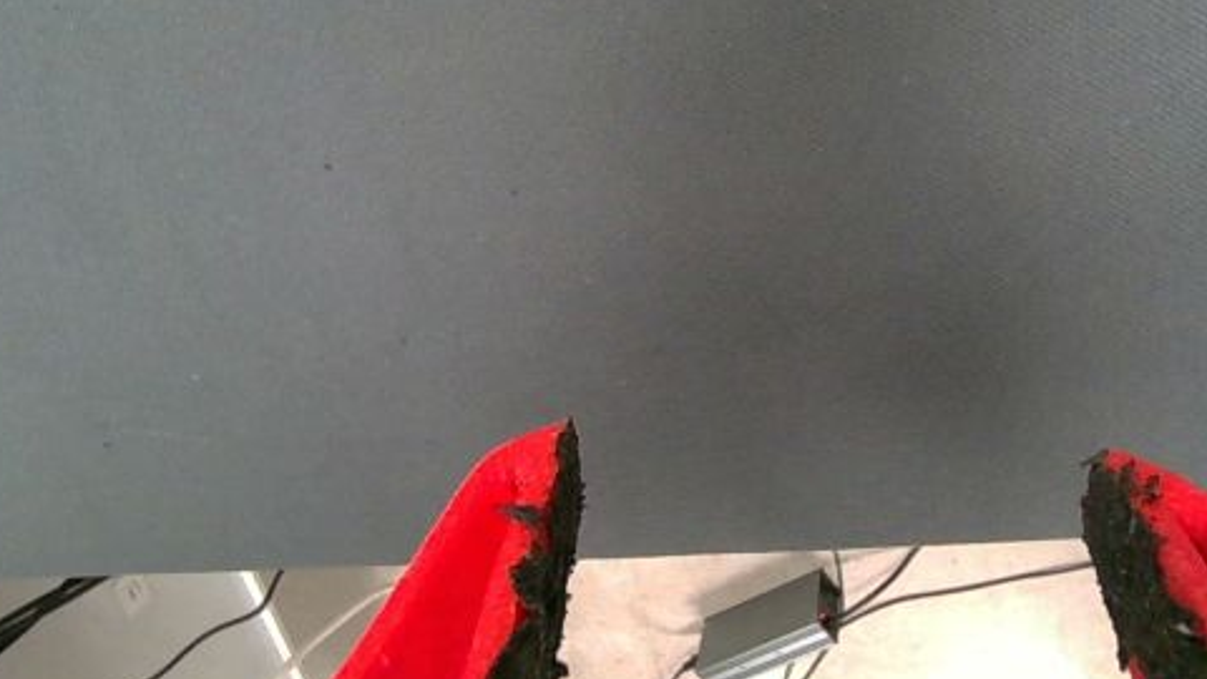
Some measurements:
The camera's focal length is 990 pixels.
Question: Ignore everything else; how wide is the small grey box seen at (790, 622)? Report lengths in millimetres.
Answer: 102

